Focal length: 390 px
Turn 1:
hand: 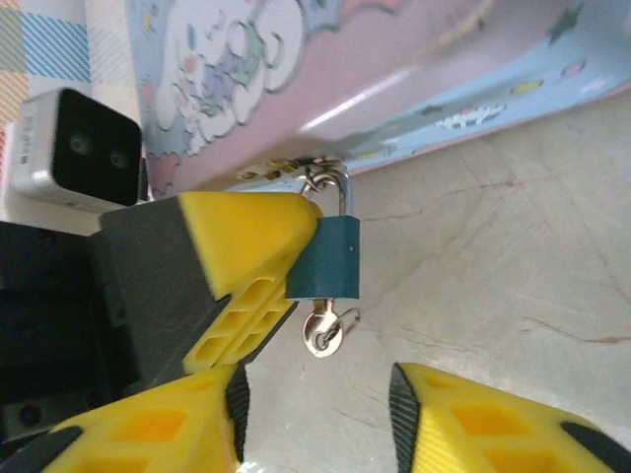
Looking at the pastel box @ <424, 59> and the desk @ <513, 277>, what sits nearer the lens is the pastel box.
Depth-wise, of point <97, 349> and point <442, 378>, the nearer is point <442, 378>.
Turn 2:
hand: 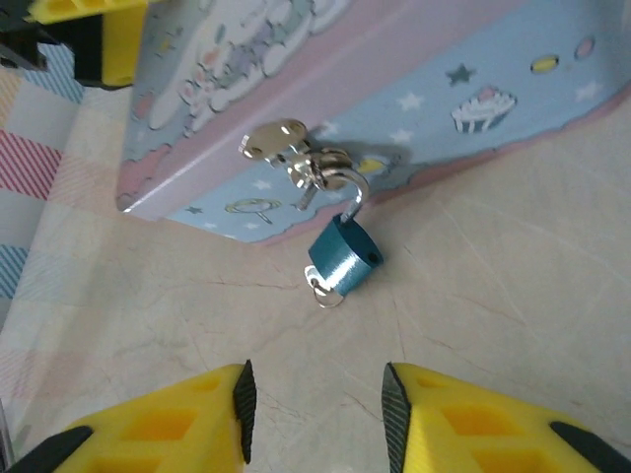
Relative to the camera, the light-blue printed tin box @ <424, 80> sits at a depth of 3.8 inches.
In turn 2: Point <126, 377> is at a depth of 10.9 inches.
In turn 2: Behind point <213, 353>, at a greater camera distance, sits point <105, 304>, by 4.8 inches.
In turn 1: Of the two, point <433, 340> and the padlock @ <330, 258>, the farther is point <433, 340>.
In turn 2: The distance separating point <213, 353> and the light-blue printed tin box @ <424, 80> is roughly 6.9 inches.
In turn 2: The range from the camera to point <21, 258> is 25.4 inches.
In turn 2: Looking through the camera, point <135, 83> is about 7.2 inches away.
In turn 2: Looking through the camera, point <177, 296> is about 10.0 inches away.
